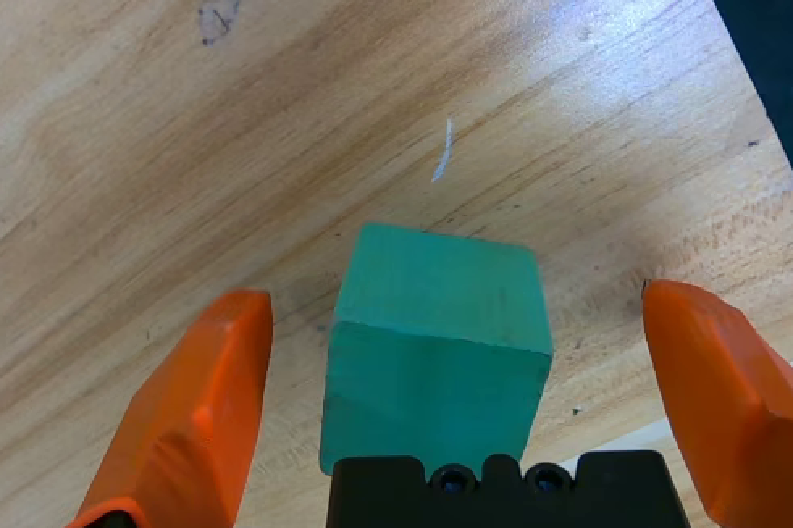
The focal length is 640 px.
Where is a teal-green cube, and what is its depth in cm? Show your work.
Location: (440, 360)
Edge pixels: (329, 345), (548, 370)
Size in the image = √((548 − 329)² + (370 − 345)²) = 220 px
Real size ≈ 4.0 cm
Depth = focal length × real size ÷ size in the image = 640 × 4.0 ÷ 220 = 11.6 cm
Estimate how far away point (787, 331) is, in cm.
15.6
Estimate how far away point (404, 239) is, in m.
0.141
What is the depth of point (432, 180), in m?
0.141
